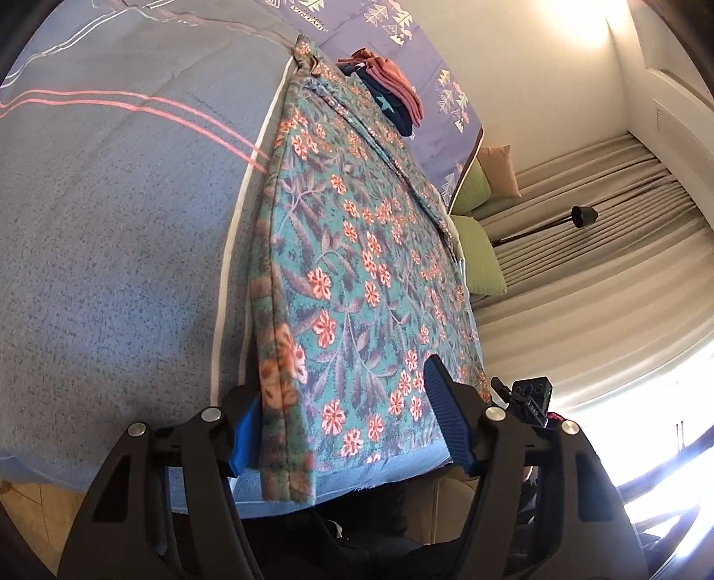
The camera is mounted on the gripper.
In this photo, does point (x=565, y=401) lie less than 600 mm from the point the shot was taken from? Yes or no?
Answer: no
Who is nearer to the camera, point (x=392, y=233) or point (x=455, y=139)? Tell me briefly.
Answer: The nearer one is point (x=392, y=233).
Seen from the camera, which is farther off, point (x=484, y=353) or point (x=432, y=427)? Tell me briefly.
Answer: Point (x=484, y=353), by depth.
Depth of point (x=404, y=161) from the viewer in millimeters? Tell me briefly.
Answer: The depth is 474 mm.
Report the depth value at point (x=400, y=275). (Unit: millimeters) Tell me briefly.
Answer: 243 mm.
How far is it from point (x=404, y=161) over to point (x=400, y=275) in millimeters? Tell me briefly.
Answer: Looks like 331 mm.
